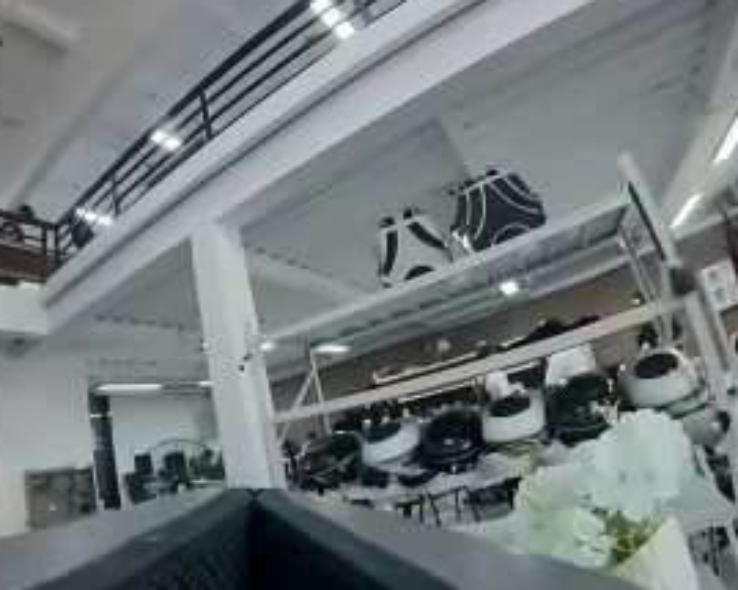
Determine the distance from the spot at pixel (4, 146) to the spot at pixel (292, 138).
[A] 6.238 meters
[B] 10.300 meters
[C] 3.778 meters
A
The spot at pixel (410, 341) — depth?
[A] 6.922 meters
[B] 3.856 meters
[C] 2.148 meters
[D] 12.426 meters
A
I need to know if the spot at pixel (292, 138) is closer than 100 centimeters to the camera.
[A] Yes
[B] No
B
